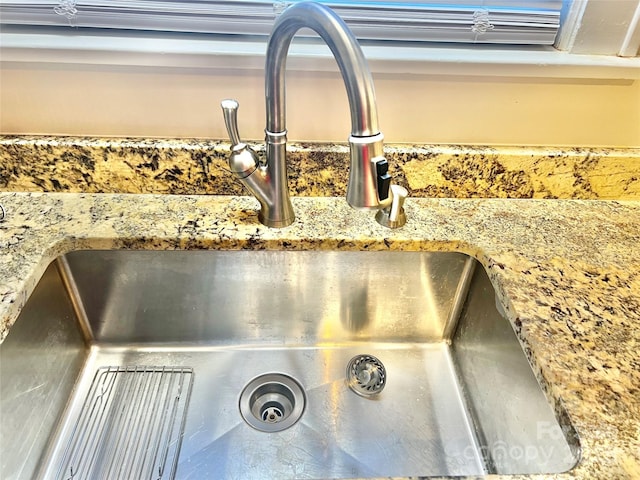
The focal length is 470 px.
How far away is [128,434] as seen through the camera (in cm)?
70

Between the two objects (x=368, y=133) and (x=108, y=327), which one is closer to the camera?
(x=368, y=133)

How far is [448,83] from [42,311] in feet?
2.42

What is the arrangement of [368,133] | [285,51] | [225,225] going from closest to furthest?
[368,133] < [285,51] < [225,225]

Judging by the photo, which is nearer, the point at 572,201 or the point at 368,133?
the point at 368,133

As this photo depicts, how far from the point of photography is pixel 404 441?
2.33 feet

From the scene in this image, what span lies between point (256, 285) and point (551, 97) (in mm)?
608

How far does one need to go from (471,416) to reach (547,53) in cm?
61

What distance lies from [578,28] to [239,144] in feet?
1.94

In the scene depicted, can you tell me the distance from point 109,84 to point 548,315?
2.43ft

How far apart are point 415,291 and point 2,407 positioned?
637 millimetres

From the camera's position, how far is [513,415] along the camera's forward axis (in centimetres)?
66

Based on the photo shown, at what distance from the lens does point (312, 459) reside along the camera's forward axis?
0.69 meters

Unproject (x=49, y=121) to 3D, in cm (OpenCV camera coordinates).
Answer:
(-45, -20, 78)

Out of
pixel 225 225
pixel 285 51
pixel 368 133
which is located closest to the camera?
pixel 368 133

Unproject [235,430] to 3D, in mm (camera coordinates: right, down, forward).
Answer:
(-129, 291, 716)

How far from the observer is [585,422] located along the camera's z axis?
0.49 metres

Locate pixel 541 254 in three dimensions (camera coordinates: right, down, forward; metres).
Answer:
(0.34, 0.02, 0.73)

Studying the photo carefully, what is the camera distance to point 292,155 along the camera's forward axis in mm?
805

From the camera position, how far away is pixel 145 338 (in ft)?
2.72

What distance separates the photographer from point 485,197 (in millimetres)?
867

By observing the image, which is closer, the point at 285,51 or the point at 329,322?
the point at 285,51

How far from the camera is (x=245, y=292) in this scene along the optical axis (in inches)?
31.8
